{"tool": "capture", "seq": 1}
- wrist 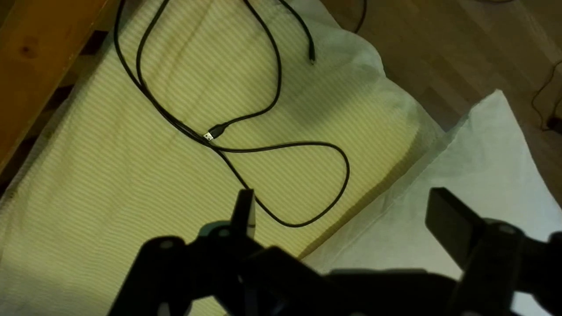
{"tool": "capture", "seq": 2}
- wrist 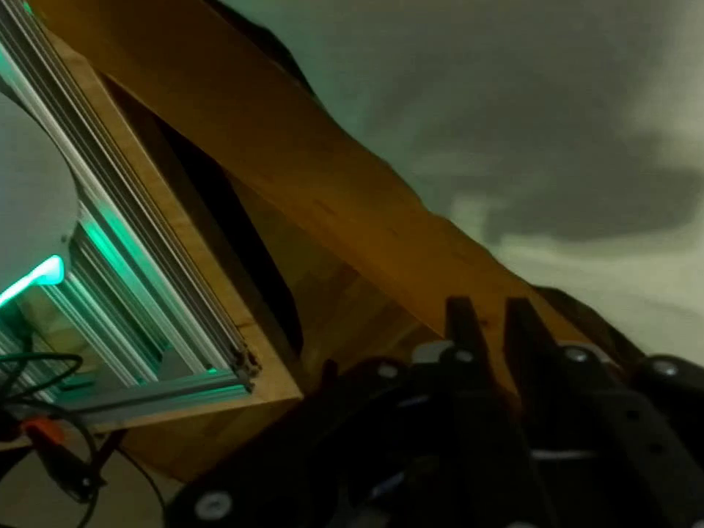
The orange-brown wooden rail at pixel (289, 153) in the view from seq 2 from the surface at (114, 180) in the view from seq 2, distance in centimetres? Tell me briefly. 21.0 cm or so.
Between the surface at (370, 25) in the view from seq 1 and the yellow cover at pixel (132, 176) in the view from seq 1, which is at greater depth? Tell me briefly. I think the surface at (370, 25) in the view from seq 1.
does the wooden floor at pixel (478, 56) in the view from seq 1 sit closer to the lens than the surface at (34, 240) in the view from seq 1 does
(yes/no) No.
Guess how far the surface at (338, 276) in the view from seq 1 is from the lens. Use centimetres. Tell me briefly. 9.4 cm, roughly.
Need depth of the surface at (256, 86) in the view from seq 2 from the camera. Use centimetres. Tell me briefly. About 26.2 cm from the camera.
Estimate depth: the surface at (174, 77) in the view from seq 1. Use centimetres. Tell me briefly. It's about 44.5 cm away.
